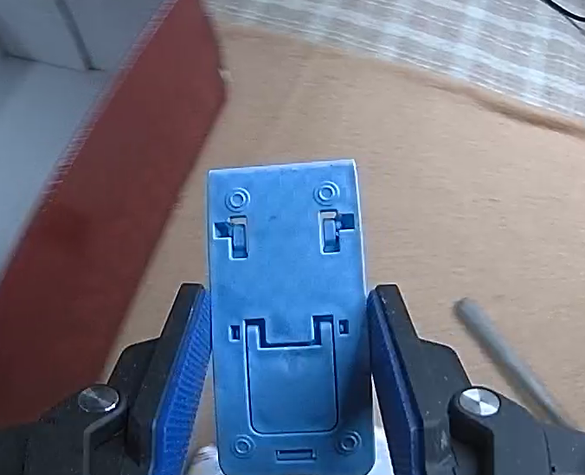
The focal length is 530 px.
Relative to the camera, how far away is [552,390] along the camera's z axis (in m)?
0.232

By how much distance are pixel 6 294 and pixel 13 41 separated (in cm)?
24.2

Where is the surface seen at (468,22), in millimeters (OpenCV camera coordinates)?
(120, -143, 326)

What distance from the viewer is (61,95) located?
318 mm

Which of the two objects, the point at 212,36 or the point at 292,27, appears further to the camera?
the point at 292,27

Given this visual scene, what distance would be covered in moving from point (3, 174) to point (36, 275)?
0.160m

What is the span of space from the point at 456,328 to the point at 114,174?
17.1 cm

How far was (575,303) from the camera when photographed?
247mm

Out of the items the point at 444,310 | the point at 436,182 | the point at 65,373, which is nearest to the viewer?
the point at 65,373

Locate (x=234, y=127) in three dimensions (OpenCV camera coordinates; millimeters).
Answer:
(-33, -63, 301)

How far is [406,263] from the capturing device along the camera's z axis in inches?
10.36

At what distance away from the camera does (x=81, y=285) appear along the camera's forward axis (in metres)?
0.206

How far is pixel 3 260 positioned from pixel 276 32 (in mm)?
223

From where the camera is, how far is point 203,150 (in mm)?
295

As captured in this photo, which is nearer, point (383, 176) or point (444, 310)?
point (444, 310)

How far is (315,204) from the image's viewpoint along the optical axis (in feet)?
0.406

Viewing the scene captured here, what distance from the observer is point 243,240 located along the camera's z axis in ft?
0.404

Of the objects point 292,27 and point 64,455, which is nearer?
point 64,455

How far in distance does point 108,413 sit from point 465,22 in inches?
13.20

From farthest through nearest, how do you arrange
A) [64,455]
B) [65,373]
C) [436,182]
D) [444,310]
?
1. [436,182]
2. [444,310]
3. [65,373]
4. [64,455]

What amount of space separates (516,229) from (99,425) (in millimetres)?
243

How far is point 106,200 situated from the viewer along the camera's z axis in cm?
20.8

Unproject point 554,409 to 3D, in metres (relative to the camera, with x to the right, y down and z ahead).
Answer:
(0.125, 0.087, 0.227)
